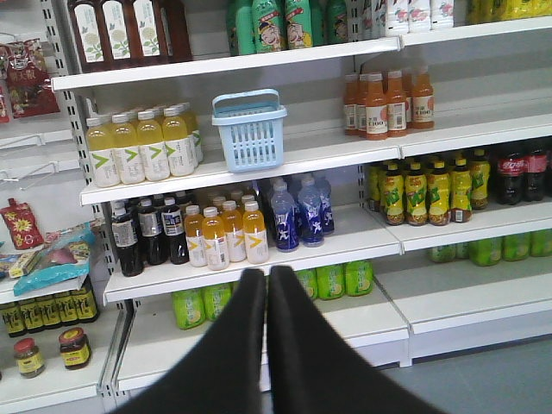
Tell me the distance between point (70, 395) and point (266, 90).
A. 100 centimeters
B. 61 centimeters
A. 100 centimeters
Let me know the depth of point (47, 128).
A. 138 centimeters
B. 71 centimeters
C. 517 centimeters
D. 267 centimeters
A. 138 centimeters
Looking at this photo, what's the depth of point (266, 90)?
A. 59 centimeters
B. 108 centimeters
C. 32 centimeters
B. 108 centimeters
